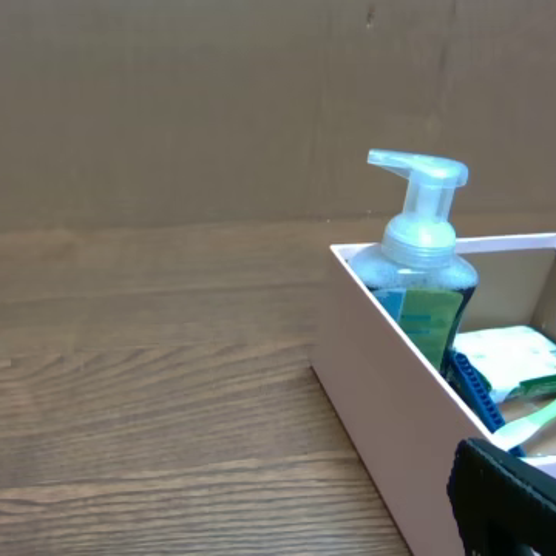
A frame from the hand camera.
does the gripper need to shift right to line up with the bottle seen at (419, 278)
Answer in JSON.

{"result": true}

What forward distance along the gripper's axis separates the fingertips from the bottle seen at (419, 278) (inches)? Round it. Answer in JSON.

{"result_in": 8}

